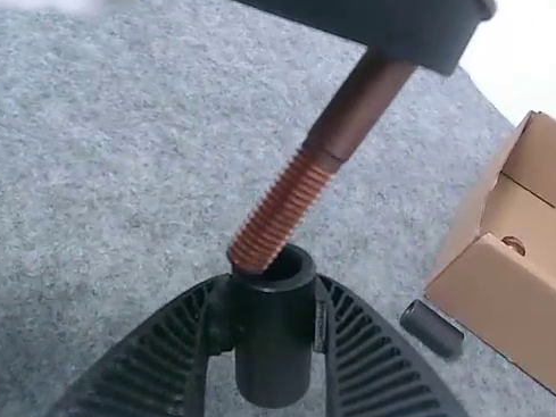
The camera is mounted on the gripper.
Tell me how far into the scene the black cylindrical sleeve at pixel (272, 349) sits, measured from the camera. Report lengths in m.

0.121 m.

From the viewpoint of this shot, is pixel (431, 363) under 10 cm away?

No.

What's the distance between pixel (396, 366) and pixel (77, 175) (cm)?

25.1 cm.

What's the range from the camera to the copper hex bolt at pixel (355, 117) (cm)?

10.7 cm.

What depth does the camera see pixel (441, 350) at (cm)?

29.9 cm.

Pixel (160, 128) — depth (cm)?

34.6 cm.

